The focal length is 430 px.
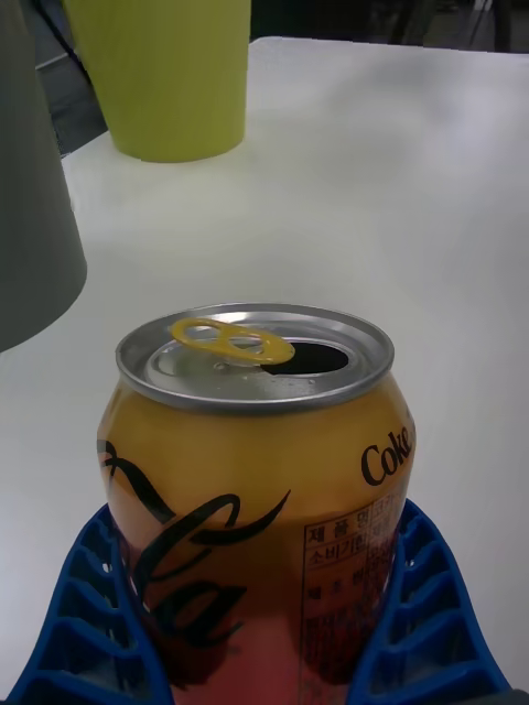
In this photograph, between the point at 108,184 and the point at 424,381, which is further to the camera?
the point at 108,184

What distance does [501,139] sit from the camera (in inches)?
20.28

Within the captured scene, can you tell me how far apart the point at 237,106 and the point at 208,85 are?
5.1cm

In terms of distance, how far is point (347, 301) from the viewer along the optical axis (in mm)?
314

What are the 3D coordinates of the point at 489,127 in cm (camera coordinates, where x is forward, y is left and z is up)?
(53.9, -28.5, 28.6)

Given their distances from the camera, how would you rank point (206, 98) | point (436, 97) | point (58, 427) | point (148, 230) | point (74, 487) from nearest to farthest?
1. point (74, 487)
2. point (58, 427)
3. point (148, 230)
4. point (206, 98)
5. point (436, 97)

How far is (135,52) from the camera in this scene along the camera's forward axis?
0.390 meters

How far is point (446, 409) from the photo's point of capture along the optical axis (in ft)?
0.822

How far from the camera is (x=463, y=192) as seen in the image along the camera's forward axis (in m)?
0.427

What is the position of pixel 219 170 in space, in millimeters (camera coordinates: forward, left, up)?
(458, 46, 196)

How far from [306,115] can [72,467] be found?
53.2 centimetres

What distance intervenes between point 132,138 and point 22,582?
0.433 meters

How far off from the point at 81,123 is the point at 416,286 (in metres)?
2.614

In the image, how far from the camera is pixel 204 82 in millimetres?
422

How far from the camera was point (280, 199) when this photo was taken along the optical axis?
0.415m

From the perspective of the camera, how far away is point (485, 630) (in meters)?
0.176

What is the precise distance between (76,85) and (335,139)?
2953 mm

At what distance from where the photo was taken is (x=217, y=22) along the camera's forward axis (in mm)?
392

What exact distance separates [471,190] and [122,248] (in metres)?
0.340

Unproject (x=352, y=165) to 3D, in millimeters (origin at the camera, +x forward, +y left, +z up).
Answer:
(465, -96, 204)

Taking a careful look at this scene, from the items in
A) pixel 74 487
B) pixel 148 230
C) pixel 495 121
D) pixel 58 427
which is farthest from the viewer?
pixel 495 121

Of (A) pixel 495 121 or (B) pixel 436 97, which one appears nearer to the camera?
(A) pixel 495 121

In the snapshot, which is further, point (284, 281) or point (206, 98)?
point (206, 98)
